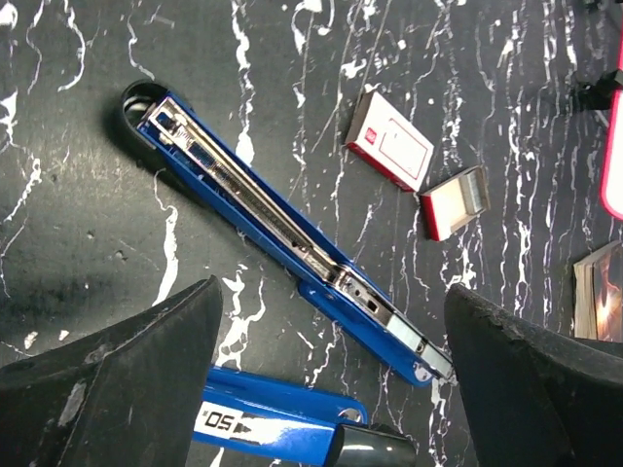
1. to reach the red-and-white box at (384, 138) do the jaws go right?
yes
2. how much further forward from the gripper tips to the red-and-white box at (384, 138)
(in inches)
5.9 in ahead.
